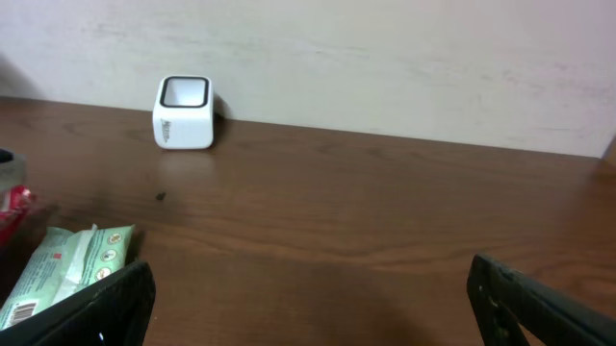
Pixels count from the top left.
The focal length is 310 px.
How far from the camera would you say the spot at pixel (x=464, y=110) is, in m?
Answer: Around 0.569m.
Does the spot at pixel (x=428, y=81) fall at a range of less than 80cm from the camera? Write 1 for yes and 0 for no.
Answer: 1
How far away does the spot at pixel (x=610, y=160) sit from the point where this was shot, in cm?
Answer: Depth: 59.4cm.
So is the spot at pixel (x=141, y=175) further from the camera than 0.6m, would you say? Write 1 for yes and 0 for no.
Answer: 0
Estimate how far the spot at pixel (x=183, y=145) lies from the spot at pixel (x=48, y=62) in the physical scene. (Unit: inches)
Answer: Roughly 13.5in.
